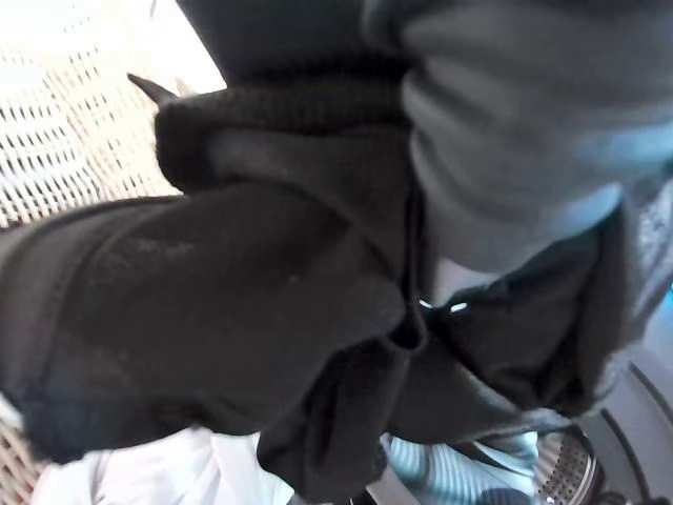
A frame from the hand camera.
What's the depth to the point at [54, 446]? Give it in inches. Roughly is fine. 3 in
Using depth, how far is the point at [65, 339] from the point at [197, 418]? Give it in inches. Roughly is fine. 1 in
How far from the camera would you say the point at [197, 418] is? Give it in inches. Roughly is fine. 3 in
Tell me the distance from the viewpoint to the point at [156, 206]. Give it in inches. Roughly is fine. 3 in
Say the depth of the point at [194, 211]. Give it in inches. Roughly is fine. 3 in
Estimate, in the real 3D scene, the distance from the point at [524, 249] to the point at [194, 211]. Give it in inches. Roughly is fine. 3 in
